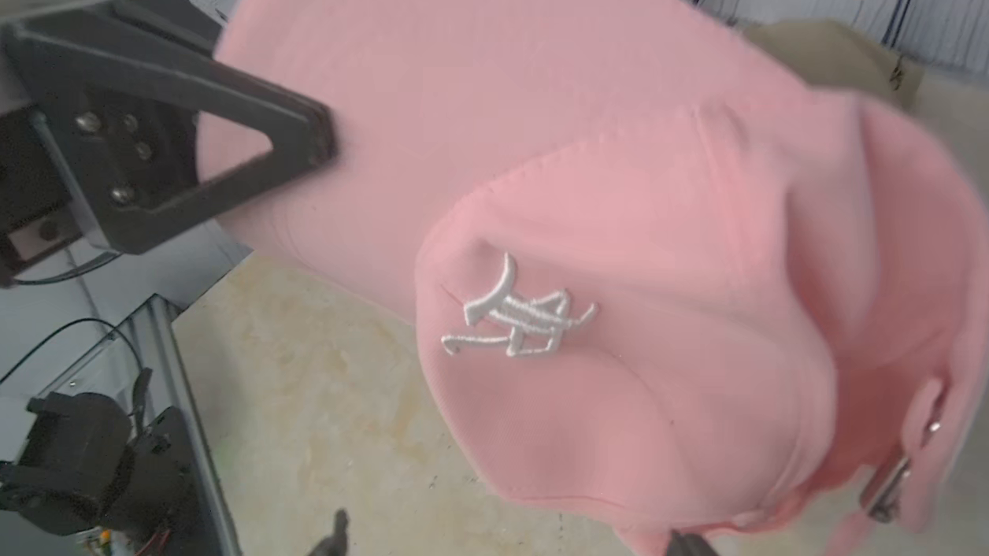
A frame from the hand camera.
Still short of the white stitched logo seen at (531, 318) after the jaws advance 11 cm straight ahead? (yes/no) No.
